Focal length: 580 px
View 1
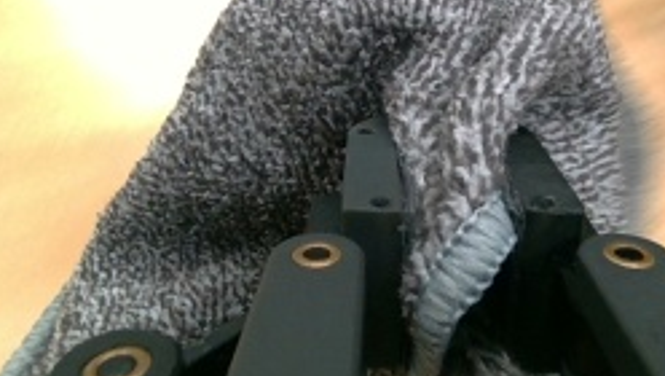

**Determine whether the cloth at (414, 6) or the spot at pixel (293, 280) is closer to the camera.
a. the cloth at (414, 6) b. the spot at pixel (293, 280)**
b

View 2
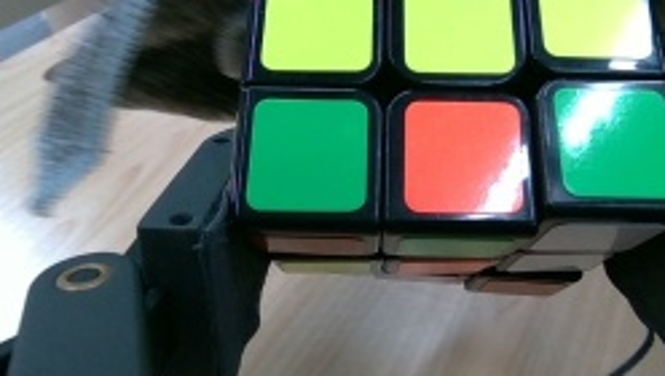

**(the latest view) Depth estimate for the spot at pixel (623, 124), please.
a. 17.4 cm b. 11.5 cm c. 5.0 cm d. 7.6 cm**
d

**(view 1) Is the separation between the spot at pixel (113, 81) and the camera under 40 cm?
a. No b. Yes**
b

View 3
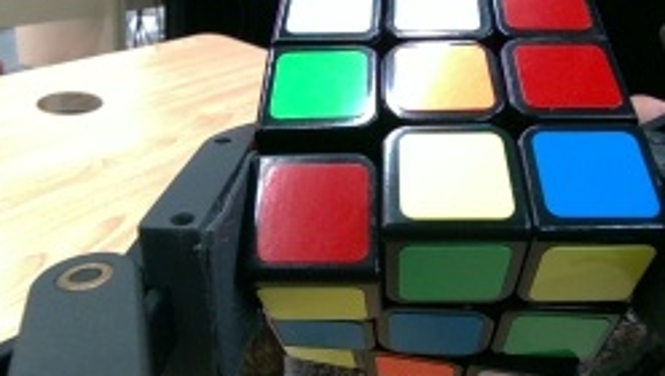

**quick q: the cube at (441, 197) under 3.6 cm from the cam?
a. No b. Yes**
a

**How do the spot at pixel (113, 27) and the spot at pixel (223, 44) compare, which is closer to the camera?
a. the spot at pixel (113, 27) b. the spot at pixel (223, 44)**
b

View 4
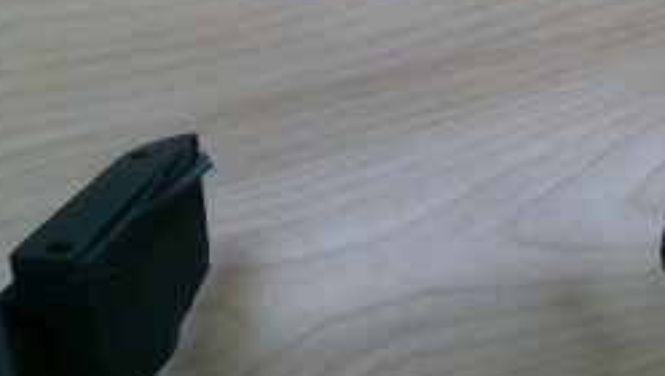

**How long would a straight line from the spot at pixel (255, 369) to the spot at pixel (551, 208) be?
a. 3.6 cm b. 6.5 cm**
b

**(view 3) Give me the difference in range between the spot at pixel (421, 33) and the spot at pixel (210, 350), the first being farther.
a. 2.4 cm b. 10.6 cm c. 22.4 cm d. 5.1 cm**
a

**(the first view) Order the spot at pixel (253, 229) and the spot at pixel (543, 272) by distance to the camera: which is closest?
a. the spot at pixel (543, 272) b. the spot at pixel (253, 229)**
a

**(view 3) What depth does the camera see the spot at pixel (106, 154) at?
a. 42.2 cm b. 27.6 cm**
a

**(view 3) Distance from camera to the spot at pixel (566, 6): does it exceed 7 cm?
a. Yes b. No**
a

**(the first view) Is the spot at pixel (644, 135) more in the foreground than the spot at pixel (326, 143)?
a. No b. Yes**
a

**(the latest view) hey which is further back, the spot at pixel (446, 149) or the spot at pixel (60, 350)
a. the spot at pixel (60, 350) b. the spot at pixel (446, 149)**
b

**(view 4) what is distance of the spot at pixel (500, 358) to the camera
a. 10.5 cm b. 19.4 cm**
a

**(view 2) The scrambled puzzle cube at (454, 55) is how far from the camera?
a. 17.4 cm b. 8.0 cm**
b

